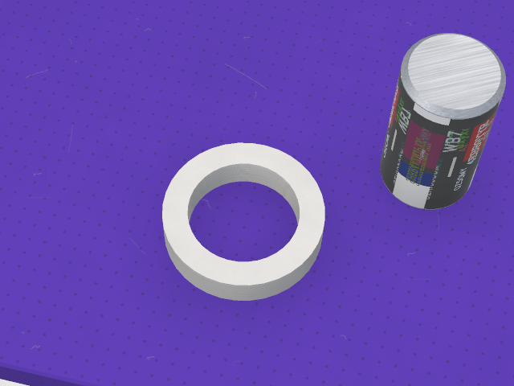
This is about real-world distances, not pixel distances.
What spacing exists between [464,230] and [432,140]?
0.322 ft

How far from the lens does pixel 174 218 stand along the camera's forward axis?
2.487 ft

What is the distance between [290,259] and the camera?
744mm

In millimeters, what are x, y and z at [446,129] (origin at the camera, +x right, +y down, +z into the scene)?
(118, -39, 701)

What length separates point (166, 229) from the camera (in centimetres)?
75.4

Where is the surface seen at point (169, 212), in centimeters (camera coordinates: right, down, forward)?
(-5.9, 1.3, 76.0)

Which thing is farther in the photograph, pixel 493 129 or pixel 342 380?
pixel 493 129

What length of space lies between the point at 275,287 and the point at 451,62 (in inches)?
7.33

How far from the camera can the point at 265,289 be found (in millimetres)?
744

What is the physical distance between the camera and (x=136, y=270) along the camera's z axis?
0.765m

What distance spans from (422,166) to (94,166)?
0.768 feet

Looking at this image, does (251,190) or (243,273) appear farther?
(251,190)

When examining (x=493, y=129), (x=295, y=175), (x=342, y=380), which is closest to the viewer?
(x=342, y=380)

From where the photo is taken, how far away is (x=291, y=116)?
2.724ft

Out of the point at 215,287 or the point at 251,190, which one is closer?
the point at 215,287

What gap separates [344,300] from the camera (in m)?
0.756

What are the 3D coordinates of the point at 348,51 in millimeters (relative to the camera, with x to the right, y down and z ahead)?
(70, -108, 861)

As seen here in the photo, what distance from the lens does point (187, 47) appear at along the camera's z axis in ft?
2.823

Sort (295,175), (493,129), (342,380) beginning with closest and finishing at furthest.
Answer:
(342,380)
(295,175)
(493,129)

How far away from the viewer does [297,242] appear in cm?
75.1

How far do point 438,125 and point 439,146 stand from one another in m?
0.024

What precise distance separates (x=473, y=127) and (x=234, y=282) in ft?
0.598

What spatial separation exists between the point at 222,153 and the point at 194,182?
0.030 m
